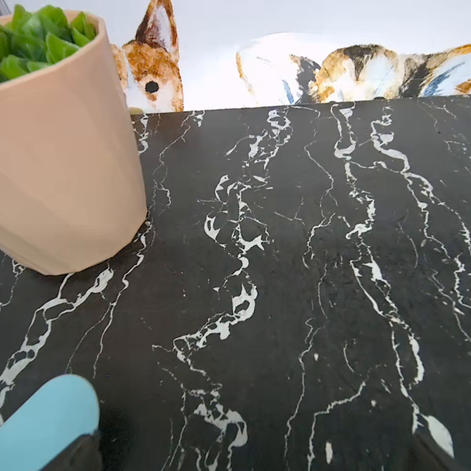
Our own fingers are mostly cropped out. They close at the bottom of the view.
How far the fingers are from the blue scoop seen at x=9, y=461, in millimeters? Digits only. 123
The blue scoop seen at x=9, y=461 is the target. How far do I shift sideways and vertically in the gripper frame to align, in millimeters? left 111; down 47
